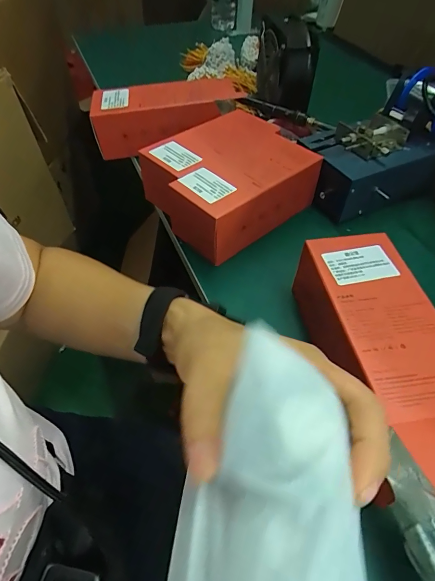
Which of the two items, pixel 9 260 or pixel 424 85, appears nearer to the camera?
pixel 9 260

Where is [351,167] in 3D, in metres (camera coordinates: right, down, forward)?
(0.172, -0.156, 0.455)

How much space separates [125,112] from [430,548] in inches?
23.19

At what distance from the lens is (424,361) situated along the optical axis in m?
0.27

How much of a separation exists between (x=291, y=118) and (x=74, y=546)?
0.60 m

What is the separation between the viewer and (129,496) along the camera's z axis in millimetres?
430

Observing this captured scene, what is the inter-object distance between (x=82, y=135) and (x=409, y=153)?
1203mm

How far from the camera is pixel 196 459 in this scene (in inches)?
5.94

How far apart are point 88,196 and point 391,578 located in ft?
5.01

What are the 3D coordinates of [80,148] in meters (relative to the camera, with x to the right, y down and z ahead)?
(-0.524, -0.542, 1.359)

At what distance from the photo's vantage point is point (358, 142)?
462mm

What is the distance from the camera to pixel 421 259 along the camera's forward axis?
45.5 cm

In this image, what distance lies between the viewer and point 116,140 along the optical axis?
0.56m

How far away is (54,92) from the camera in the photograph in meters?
1.29

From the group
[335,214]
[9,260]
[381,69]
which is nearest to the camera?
[9,260]

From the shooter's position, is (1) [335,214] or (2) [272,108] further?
(2) [272,108]

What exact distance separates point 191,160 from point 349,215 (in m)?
0.22

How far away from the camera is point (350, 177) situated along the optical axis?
442 millimetres

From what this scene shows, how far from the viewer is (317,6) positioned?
0.96 m

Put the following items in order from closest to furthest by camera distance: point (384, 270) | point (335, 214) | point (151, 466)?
point (384, 270) < point (151, 466) < point (335, 214)

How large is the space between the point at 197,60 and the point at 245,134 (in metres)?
0.40

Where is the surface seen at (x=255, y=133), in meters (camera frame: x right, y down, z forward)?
(0.053, -0.220, 0.498)
